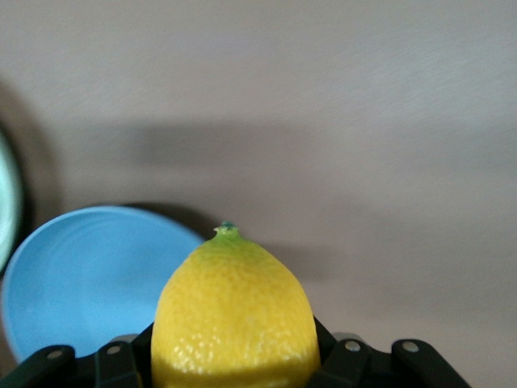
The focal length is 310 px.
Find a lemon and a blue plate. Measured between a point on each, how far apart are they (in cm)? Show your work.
Lemon: pixel (233, 314), depth ≈ 9.2 cm
Blue plate: pixel (88, 271), depth ≈ 23.5 cm
Difference in the image plane ≈ 12.4 cm
Depth difference = 23.5 − 9.2 = 14.3 cm
Straight-line distance = √(difference in the image plane² + depth difference²) = √(12.4² + 14.3²) = 18.9 cm
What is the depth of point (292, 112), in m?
0.202
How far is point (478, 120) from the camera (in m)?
0.191
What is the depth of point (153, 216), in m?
0.206
